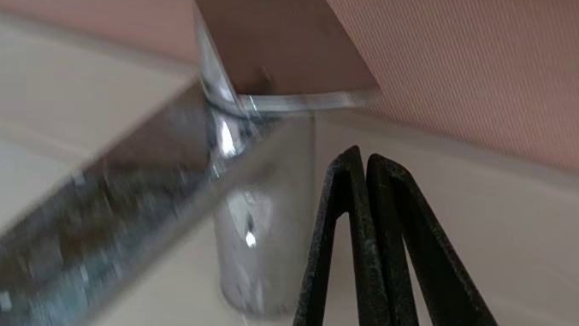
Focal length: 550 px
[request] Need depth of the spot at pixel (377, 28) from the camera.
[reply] 24.2 cm.
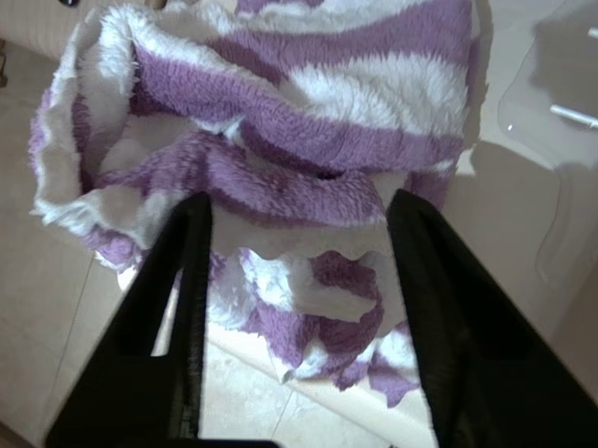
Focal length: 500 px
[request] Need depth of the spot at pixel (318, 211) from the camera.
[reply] 14.4 cm.
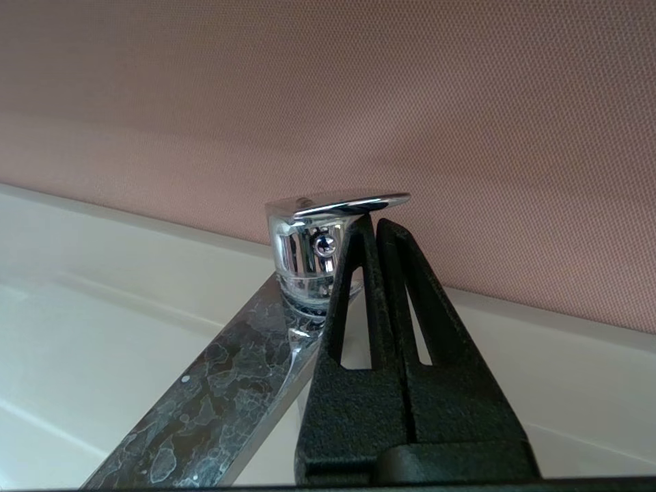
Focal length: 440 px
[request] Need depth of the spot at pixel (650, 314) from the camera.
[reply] 20.3 cm.
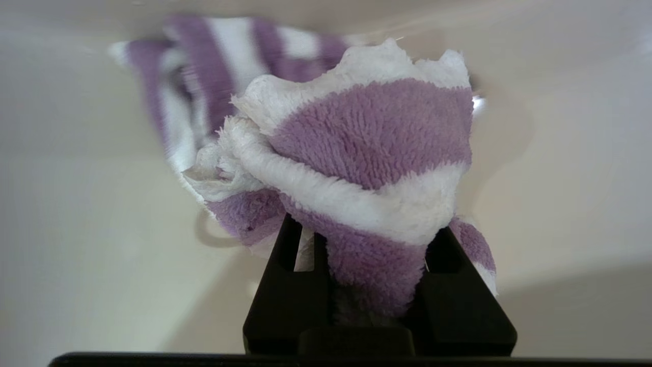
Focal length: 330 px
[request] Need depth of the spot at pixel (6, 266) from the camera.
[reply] 18.5 cm.
